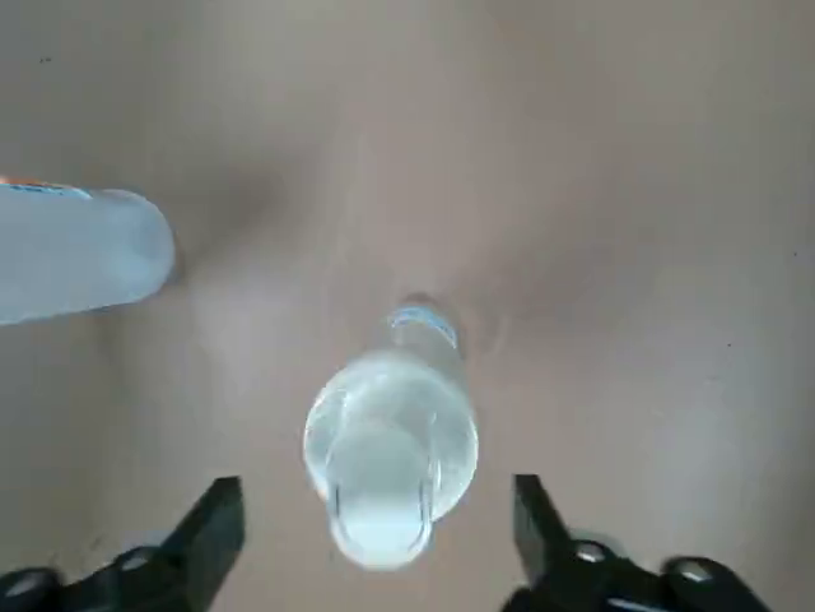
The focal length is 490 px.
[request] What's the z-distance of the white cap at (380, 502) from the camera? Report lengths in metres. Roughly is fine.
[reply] 0.15 m
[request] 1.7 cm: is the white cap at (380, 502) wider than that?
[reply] yes
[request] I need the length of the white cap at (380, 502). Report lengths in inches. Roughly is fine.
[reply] 2 in
